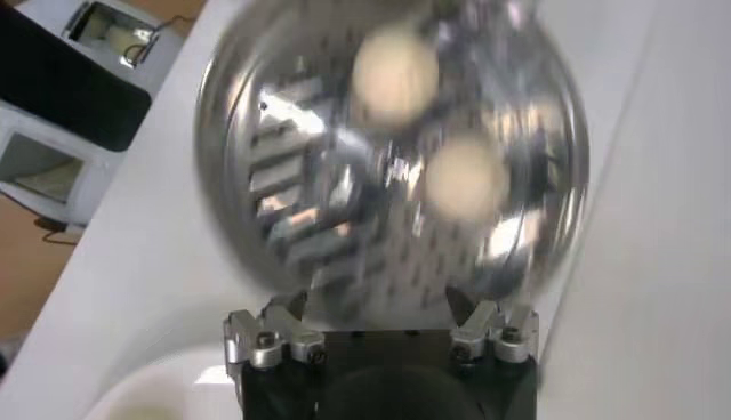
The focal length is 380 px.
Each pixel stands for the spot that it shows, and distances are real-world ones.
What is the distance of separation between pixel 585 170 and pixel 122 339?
1.669 feet

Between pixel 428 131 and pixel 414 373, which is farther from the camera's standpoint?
pixel 428 131

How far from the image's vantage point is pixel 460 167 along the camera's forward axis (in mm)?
332

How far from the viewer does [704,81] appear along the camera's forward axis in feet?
1.93

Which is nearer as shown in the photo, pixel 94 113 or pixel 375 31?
pixel 375 31

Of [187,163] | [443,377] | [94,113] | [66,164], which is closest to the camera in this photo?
[443,377]

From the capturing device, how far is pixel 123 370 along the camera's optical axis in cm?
42.8

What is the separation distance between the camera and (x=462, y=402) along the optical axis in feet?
0.39

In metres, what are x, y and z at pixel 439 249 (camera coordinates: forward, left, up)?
(0.340, -0.064, -0.030)

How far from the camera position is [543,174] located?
0.33 metres

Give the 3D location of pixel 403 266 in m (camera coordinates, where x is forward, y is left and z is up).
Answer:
(0.338, -0.032, -0.045)

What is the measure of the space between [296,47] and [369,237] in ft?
0.58

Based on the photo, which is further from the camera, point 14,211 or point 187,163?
point 14,211

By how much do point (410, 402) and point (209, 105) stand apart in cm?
23.1

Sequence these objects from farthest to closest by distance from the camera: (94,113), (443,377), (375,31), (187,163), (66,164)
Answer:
(66,164), (94,113), (187,163), (375,31), (443,377)

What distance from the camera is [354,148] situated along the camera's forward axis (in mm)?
338

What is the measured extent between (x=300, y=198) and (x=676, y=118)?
0.60 m

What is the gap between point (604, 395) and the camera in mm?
486

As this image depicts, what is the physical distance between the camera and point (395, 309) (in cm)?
32.8

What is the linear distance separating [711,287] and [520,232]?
1.446 ft

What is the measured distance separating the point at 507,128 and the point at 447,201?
0.09 meters

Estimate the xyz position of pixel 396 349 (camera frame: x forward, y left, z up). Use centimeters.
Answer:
(15.1, -1.2, -5.4)

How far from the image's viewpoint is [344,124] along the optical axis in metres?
0.34
